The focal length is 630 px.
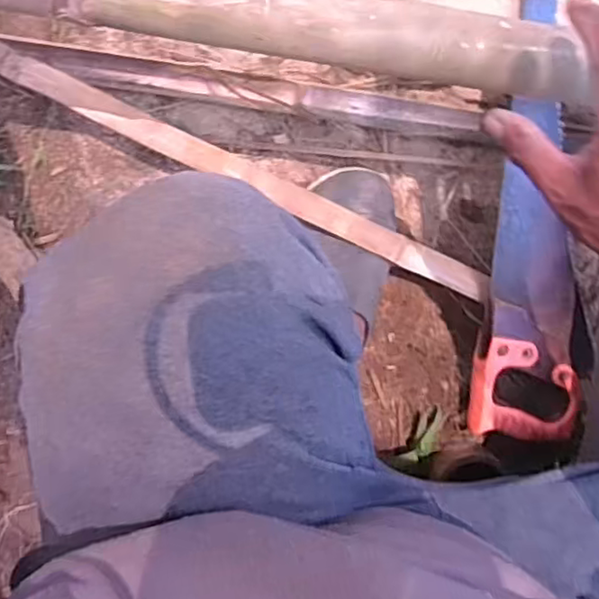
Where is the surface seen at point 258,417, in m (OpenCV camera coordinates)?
(-0.017, 0.045, 0.267)

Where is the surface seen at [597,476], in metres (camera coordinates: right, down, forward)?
(0.234, 0.133, 0.538)

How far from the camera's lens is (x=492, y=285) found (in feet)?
2.06

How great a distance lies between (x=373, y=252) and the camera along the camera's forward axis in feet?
2.02

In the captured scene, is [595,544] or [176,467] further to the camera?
[595,544]

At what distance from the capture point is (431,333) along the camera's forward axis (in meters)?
0.69

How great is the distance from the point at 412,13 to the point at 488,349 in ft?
1.17

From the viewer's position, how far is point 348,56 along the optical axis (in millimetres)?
401

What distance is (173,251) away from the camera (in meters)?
0.24

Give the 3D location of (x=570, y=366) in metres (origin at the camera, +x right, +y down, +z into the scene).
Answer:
(0.270, 0.060, 0.660)

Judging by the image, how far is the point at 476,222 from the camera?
26.63 inches

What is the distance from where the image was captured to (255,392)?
25.8 centimetres

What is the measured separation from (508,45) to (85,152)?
434mm

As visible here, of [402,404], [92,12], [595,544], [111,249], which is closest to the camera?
[111,249]

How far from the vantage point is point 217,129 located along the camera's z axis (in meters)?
0.64

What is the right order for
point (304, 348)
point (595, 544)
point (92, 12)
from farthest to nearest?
point (595, 544) → point (92, 12) → point (304, 348)

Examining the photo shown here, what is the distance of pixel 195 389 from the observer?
0.24 metres

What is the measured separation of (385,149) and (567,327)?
0.26 metres

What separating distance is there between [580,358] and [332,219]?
295 mm

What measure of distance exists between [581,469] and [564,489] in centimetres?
2.9

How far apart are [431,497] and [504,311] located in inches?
8.67

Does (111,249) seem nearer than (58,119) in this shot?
Yes

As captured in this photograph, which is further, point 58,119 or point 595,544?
point 58,119
